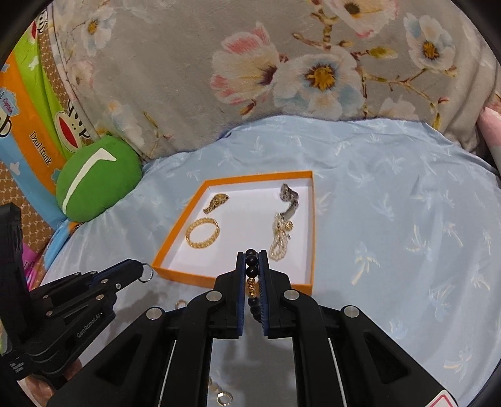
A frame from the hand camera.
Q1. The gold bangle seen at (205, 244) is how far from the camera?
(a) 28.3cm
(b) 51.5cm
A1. a

